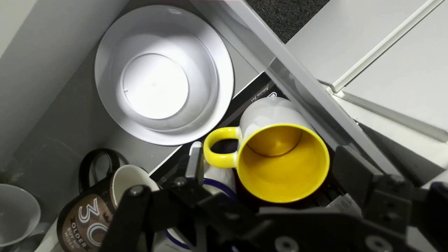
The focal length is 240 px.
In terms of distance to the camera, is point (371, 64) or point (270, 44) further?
point (371, 64)

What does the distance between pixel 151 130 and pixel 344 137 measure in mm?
232

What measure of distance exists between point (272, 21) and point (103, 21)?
2.641 feet

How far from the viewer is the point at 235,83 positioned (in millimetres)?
292

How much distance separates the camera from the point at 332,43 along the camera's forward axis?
48.2cm

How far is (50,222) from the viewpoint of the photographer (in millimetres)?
351

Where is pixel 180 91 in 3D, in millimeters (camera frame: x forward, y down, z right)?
(250, -35, -42)

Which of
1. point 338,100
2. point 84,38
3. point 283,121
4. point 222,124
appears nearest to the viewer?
point 283,121

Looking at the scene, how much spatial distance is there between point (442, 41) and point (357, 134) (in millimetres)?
128

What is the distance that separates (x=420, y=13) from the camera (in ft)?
1.031

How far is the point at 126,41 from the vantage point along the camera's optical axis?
0.839 feet

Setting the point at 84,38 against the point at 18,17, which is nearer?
the point at 18,17

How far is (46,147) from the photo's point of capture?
323mm

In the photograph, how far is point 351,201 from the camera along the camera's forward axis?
30.8 centimetres

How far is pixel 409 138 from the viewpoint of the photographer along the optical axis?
21.5 centimetres

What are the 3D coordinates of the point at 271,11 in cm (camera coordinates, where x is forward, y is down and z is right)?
(91.8, -43.5, 19.6)

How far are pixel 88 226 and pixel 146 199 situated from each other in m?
0.208
